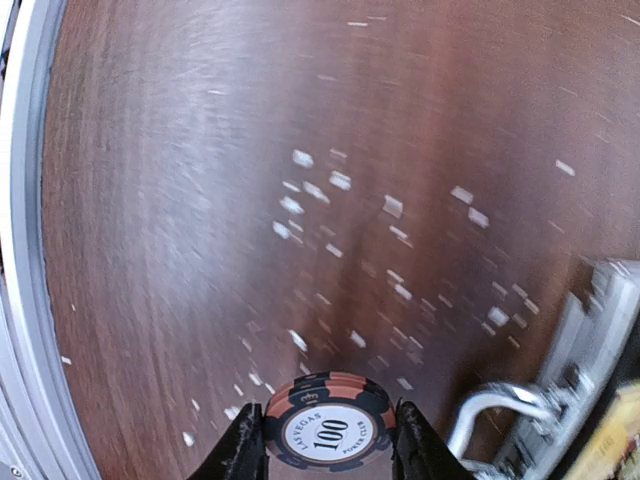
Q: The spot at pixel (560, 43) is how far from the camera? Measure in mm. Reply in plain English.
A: Looking through the camera, the spot at pixel (560, 43) is about 91 mm away.
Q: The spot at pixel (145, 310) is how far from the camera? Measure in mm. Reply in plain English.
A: The distance between the camera and the spot at pixel (145, 310) comes out to 113 mm.
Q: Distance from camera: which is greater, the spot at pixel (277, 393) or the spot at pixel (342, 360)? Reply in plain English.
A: Of the spot at pixel (277, 393) and the spot at pixel (342, 360), the one farther from the camera is the spot at pixel (342, 360).
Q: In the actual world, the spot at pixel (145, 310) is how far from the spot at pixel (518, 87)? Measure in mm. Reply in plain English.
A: Straight-line distance, the spot at pixel (145, 310) to the spot at pixel (518, 87): 156 mm.
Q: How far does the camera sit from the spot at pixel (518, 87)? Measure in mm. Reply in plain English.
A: The spot at pixel (518, 87) appears at a camera distance of 96 mm.
